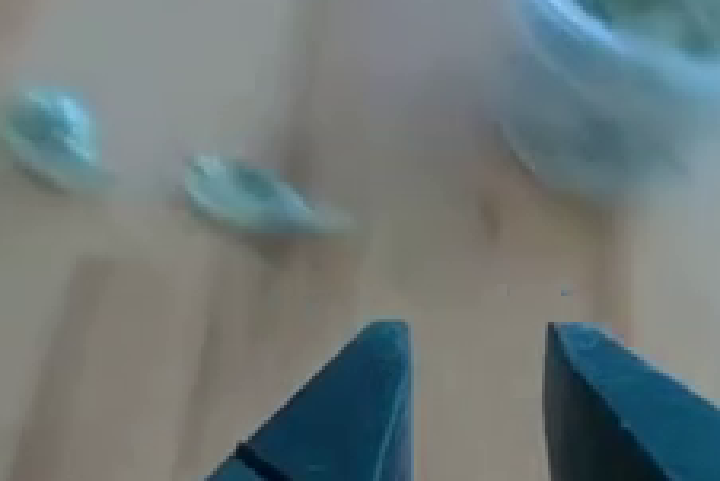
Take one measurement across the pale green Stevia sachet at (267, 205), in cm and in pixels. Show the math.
True span ≈ 5.4 cm
Opposite edges: (185, 178), (343, 230)
Span in the image = √((343 − 185)² + (230 − 178)²) = 166 px
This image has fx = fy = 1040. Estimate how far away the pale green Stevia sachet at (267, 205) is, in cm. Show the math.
Depth = focal length × true span ÷ span in the image = 1040 × 5.4 ÷ 166 = 33.8 cm
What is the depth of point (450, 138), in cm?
36.9
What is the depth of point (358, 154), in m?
0.36
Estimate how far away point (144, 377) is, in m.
0.29
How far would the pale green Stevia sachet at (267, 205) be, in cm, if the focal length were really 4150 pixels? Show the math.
Depth = focal length × true span ÷ span in the image = 4150 × 5.4 ÷ 166 = 135.0 cm
